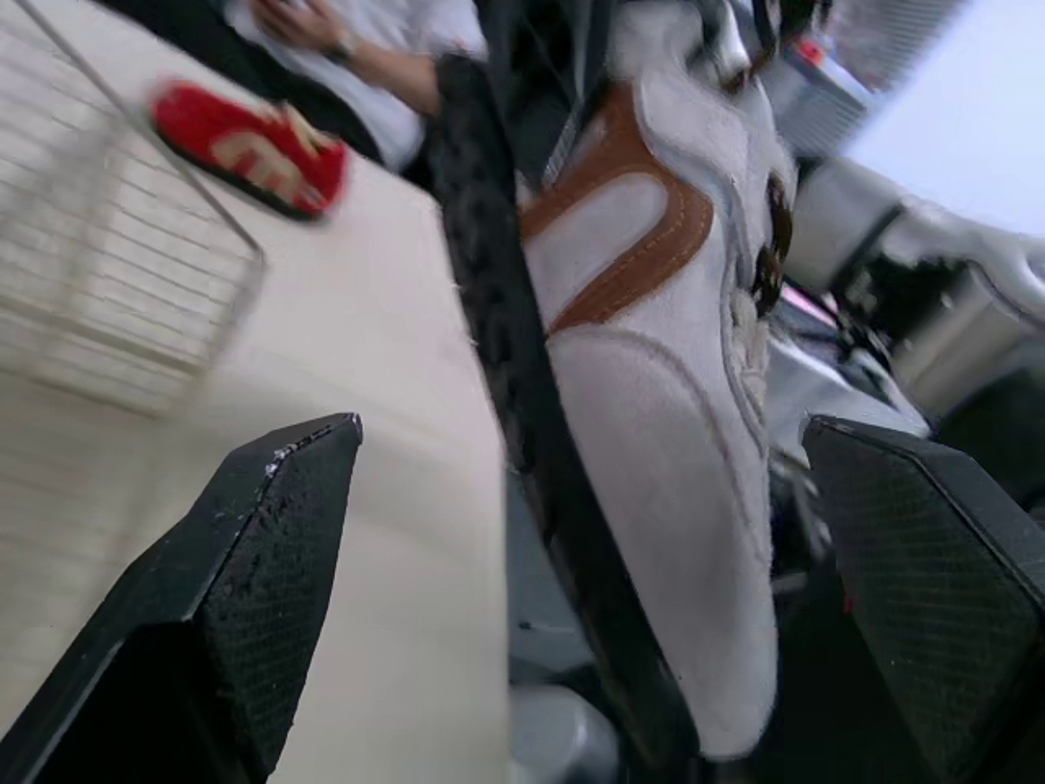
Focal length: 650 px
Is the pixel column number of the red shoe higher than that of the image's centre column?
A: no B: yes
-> A: no
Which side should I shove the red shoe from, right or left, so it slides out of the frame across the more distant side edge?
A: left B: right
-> A: left
